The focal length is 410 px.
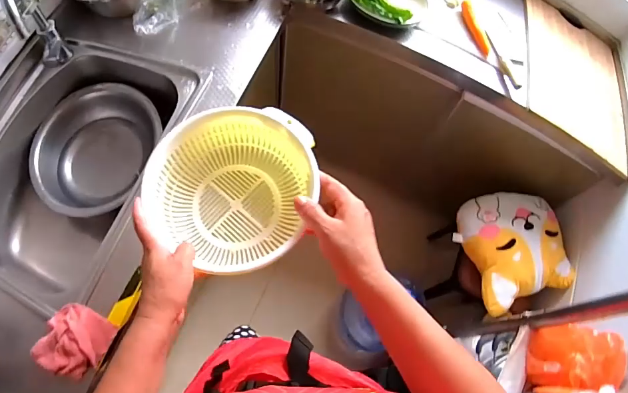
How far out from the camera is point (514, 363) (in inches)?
24.11

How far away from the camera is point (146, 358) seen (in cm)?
35.7

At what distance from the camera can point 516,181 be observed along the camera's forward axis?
4.136 feet

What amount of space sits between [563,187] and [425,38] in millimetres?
617

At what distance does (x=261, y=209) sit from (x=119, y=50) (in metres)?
0.55

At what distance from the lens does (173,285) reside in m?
0.39

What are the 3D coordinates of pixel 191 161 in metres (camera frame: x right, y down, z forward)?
(-0.165, -0.048, 0.539)

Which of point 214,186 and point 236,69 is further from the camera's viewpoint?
point 236,69

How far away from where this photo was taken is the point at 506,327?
2.767ft

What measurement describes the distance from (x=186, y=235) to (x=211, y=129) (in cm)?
14.6

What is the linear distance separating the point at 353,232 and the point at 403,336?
118mm

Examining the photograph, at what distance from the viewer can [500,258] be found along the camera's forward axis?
0.98 metres

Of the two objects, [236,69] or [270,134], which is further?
[236,69]

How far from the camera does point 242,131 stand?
1.792 feet

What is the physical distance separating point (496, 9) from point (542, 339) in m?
0.86

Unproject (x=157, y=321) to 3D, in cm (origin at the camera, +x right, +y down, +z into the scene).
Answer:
(-15.3, 12.4, 37.3)

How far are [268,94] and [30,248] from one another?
81.3 cm

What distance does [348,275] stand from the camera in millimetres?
408

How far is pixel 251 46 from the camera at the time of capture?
82.3cm

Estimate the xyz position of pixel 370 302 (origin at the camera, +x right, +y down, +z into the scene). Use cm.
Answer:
(5.9, 10.3, 40.1)
